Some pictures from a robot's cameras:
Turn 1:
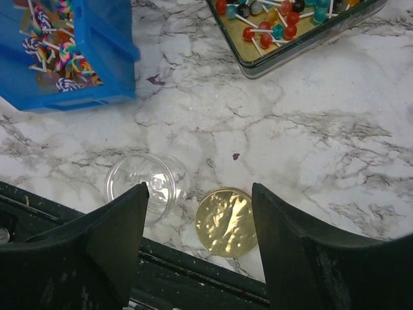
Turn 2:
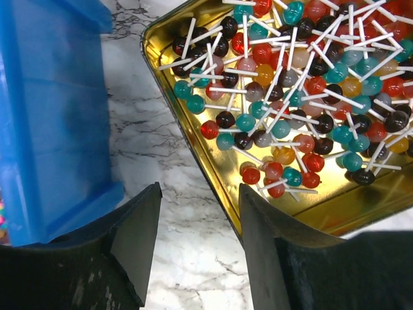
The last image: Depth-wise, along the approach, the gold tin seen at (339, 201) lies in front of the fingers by 2cm.
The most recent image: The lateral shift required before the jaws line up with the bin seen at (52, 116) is 8cm to the left.
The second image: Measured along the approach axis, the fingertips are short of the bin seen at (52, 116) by 2cm.
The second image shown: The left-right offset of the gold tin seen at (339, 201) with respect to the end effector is 11cm to the right.
